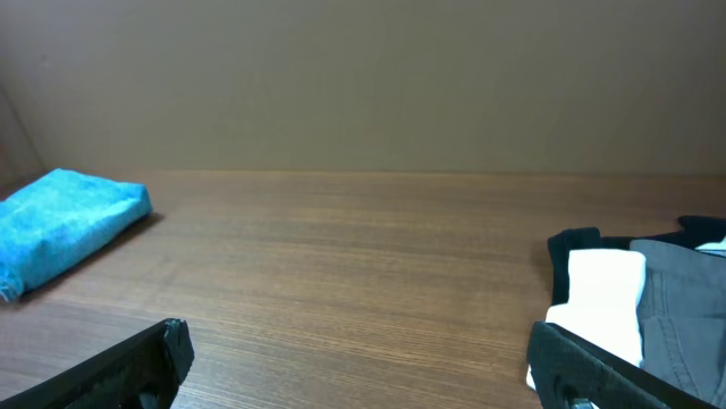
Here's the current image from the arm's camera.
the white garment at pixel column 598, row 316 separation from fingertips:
27 centimetres
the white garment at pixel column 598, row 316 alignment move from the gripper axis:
right by 18 centimetres, down by 13 centimetres
